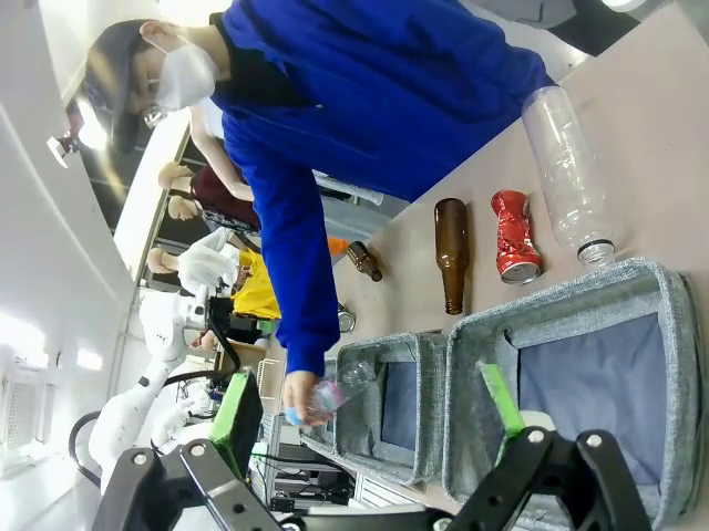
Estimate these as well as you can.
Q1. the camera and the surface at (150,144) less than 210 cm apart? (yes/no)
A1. no

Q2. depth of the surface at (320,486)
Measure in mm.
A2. 2289

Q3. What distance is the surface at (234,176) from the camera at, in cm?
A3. 142.2

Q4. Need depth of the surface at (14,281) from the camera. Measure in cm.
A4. 195.0

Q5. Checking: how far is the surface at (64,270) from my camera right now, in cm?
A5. 273.1

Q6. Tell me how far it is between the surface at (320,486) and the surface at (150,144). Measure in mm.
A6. 4967

